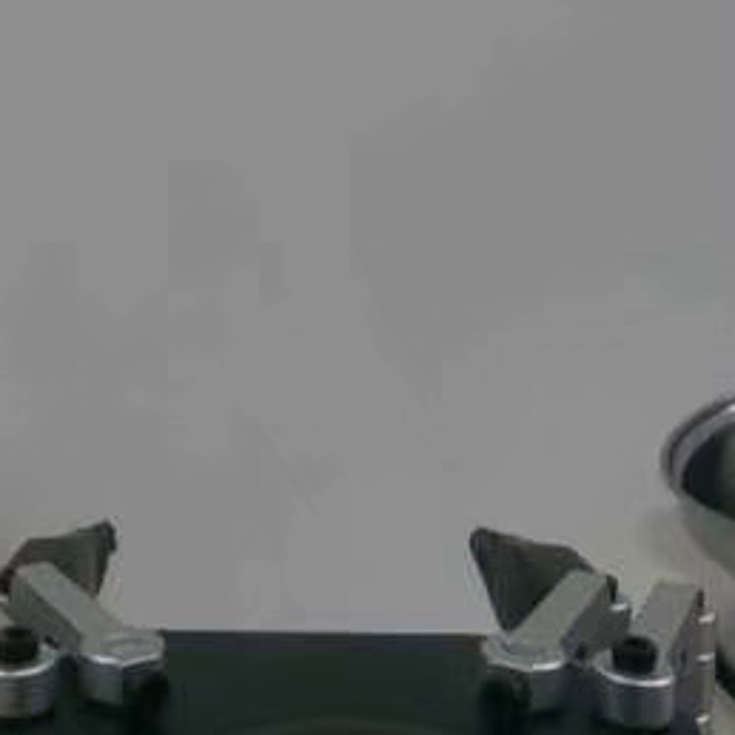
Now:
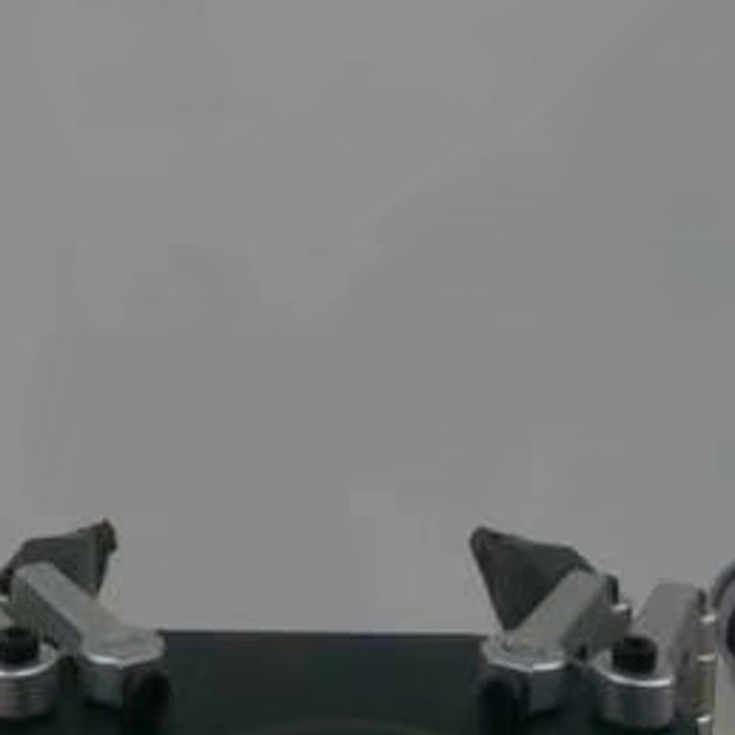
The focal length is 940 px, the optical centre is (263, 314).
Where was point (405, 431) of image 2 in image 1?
[376, 314]
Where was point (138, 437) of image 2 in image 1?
[109, 327]
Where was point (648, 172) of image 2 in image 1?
[617, 46]
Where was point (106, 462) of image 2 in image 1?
[79, 353]
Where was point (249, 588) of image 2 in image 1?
[224, 472]
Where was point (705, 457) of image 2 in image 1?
[670, 331]
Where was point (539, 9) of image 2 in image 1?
out of view
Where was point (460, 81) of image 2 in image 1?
out of view
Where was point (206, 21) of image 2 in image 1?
out of view
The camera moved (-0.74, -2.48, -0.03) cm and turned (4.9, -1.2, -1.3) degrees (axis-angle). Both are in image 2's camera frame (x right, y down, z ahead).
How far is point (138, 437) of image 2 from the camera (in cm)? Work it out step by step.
In image 1: (109, 327)
Lens distortion: small
Corrected for the turn = (109, 327) rotated by (-4.9, 1.2, 1.3) degrees = (127, 404)
Parallax in y = 404 - 437 = -33 px
Pixels from centre = 404 - 314 = 90 px
Depth = (focal length × move down - pixels from centre × move ahead) / parallax = (940 × (-2.48) - 90 × (-0.03)) / (-33) = (-2331.2 - (-2.7)) / (-33) = -2328.5 / (-33) = 70.6 cm
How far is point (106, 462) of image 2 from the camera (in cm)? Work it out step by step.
In image 1: (79, 353)
Lens distortion: small
Corrected for the turn = (79, 353) rotated by (-4.9, 1.2, 1.3) degrees = (96, 430)
Parallax in y = 430 - 462 = -32 px
Pixels from centre = 430 - 314 = 116 px
Depth = (focal length × move down - pixels from centre × move ahead) / parallax = (940 × (-2.48) - 116 × (-0.03)) / (-32) = (-2331.2 - (-3.48)) / (-32) = -2327.72 / (-32) = 72.7 cm
